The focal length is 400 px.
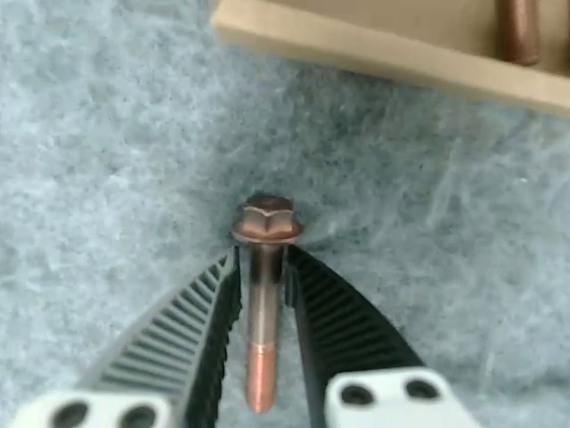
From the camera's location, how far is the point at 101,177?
0.129 meters

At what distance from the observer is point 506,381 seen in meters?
0.154

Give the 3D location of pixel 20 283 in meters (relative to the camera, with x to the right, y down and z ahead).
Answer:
(-0.089, 0.022, 0.135)

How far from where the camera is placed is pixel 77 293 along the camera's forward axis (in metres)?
0.137

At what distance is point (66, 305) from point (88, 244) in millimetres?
23

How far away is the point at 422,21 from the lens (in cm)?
12.2

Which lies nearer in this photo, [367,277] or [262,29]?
[262,29]

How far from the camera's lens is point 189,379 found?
3.08 inches

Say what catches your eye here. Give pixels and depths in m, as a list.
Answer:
- copper bolt (264,226): 0.116 m

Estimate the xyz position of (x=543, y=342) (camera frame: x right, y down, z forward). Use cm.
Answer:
(9.8, 4.7, 15.2)

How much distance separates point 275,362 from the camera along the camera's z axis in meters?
0.133

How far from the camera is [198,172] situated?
130mm

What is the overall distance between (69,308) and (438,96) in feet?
0.465

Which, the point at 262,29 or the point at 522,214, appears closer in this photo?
the point at 262,29

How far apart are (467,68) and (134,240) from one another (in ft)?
0.369

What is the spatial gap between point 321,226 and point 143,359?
0.244ft

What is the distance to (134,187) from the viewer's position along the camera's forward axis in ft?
0.427

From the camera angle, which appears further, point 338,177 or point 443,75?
point 338,177
